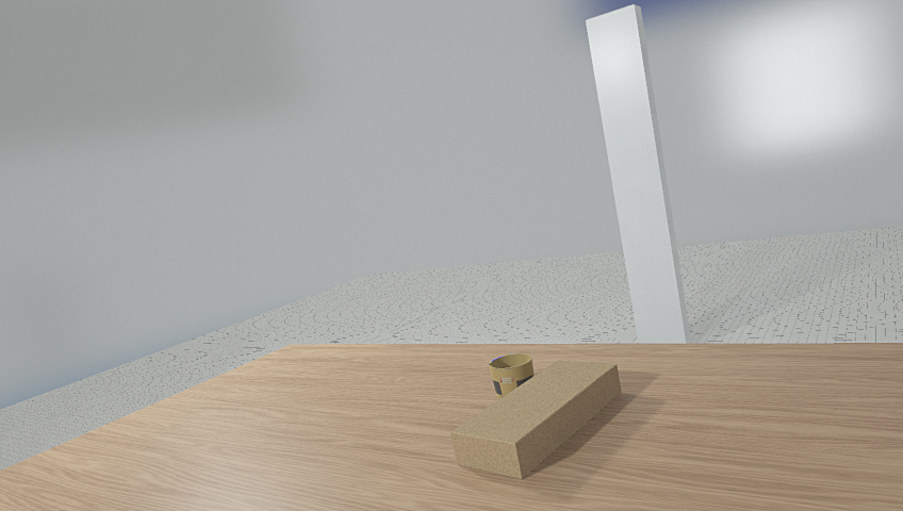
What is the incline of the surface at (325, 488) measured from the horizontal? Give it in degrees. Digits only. 0
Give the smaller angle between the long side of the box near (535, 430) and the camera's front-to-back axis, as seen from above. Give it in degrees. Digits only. 43
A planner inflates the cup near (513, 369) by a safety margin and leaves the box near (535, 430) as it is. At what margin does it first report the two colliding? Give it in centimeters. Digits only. 2.0
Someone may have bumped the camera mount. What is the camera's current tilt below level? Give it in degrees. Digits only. 7
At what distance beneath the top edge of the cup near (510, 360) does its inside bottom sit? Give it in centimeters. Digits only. 2.9
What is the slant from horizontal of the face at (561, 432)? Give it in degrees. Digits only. 90
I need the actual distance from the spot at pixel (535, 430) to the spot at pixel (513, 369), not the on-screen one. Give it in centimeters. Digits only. 14.0
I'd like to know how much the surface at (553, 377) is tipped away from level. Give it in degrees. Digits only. 0
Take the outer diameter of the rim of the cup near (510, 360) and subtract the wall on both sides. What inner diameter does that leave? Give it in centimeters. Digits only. 4.2
